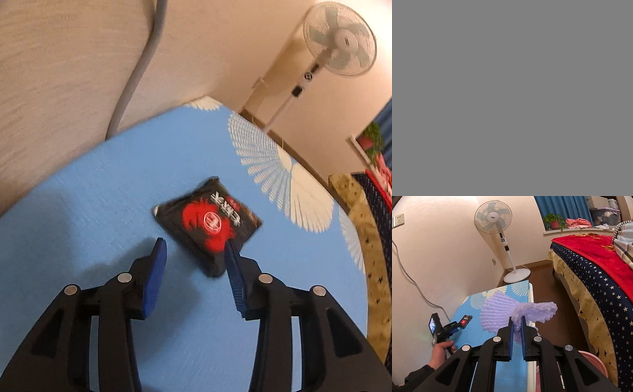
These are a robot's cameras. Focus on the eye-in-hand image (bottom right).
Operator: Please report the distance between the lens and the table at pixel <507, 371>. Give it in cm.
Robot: 21.9 centimeters
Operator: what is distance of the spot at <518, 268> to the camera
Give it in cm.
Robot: 154.1 centimeters
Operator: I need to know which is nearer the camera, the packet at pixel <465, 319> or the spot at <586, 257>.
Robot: the spot at <586, 257>
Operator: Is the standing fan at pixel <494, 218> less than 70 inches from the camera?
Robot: yes
